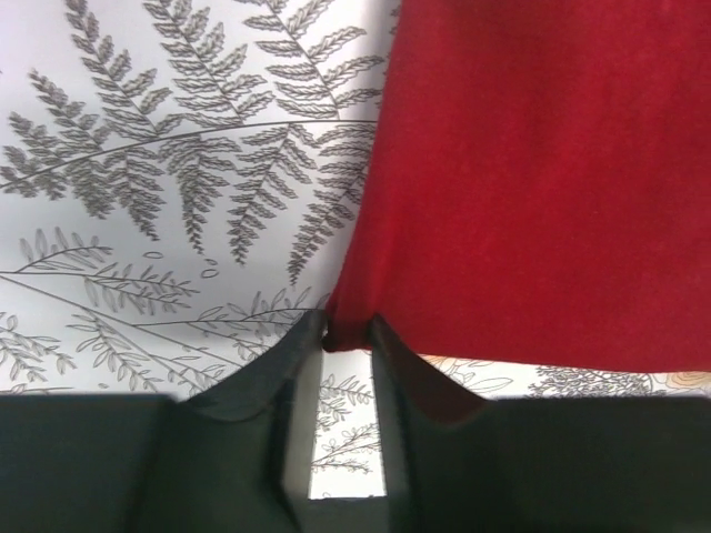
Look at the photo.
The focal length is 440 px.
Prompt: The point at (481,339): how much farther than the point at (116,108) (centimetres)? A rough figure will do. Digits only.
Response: 6

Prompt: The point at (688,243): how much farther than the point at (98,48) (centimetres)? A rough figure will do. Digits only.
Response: 5

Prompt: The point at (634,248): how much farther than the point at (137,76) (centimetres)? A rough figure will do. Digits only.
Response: 5

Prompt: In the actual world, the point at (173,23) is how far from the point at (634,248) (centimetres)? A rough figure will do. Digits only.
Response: 15

